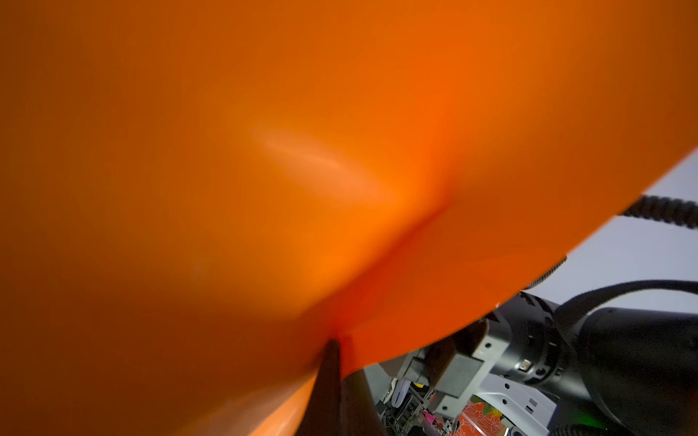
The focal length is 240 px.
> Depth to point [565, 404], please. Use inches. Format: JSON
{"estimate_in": 6.7}
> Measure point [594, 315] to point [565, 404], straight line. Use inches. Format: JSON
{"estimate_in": 3.0}
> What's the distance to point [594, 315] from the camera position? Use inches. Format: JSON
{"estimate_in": 5.5}
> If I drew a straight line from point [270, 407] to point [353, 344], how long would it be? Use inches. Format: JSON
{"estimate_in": 1.7}
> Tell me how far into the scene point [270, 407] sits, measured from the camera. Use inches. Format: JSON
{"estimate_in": 4.1}
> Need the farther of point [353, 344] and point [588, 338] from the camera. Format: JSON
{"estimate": "point [588, 338]"}
